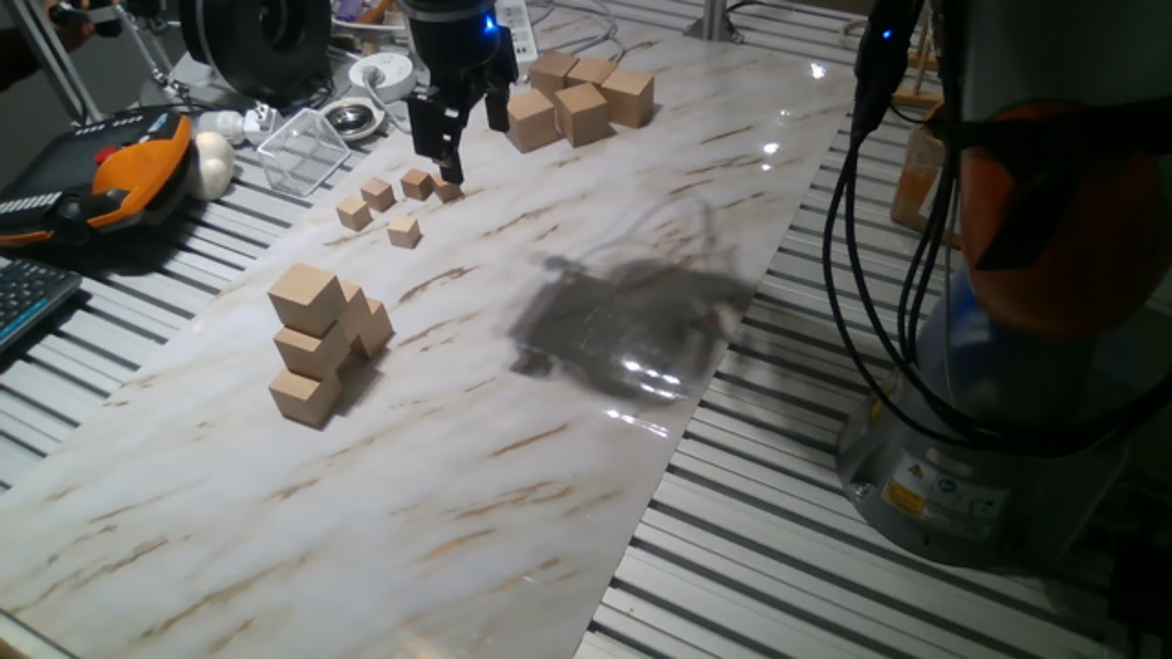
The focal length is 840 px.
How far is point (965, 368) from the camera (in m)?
0.667
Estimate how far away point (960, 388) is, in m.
0.667
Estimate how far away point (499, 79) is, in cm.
80.2
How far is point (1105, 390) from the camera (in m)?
0.663
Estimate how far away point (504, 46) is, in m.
0.805
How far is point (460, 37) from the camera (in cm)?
71.0
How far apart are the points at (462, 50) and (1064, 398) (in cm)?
56.0
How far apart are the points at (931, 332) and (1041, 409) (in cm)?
9.9
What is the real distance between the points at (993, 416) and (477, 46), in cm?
51.9
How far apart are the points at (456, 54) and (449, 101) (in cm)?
4.8
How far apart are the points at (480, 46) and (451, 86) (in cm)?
4.5
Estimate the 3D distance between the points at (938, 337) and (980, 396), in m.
0.058
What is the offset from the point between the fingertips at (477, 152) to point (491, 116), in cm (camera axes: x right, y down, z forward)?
1.3, -4.1, 1.6
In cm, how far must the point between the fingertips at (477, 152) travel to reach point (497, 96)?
5.9
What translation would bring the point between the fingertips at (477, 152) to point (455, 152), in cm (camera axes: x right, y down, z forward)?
-1.3, 1.2, -5.7
